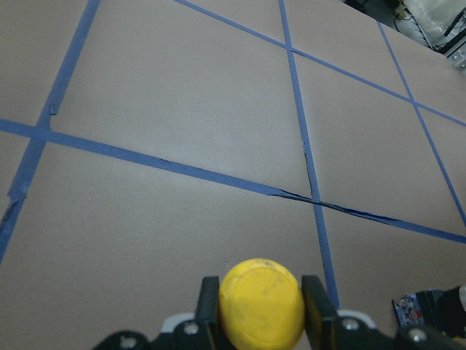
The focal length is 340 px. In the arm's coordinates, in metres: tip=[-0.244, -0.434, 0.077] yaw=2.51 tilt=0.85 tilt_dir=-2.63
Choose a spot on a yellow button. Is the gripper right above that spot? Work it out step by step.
Yellow button: at (261, 303)
Where the gripper would land: (259, 297)
Error right in the picture ≈ -0.012 m
Error up in the picture ≈ -0.010 m
Picture right, in the arm's axes = (cos(yaw), sin(yaw)) = (cos(2.51), sin(2.51)) = (-0.807, 0.590)
Picture up, in the arm's axes = (-sin(yaw), cos(yaw)) = (-0.590, -0.807)
Move = error right × picture right + error up × picture up = -0.012 × (-0.807, 0.590) + (-0.010) × (-0.590, -0.807) = (0.016, 0.001) m
New position = tip + move = (-0.244, -0.434) + (0.016, 0.001) = (-0.228, -0.433) m
Length of the move = √(0.016² + 0.001²) = 0.016 m
Lined up (within 0.02 m)? 0.016 < 0.02, so yes
